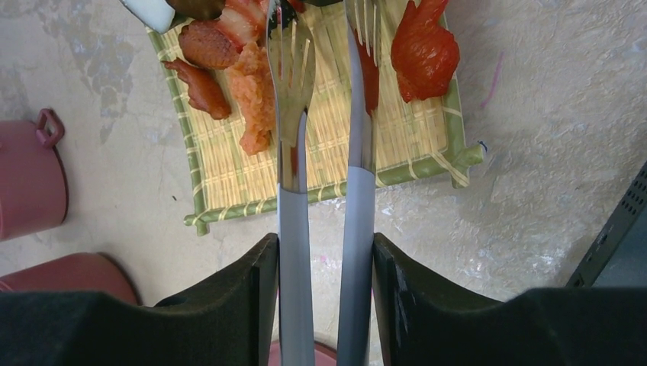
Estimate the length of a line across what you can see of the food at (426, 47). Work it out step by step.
Actual size ≈ 3.2 cm
Endpoints: (391, 55), (455, 41)
Size in the image = √((455 - 391)² + (55 - 41)²) = 66 px
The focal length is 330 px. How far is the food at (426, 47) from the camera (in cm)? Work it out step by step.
Distance = focal length · actual size / size in the image = 330 · 3.2 / 66 = 16.0 cm
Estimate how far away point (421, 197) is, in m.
0.20
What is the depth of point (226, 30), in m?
0.21
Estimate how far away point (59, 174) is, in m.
0.40
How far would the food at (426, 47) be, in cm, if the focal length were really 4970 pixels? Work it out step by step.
Distance = focal length · actual size / size in the image = 4970 · 3.2 / 66 = 241.0 cm
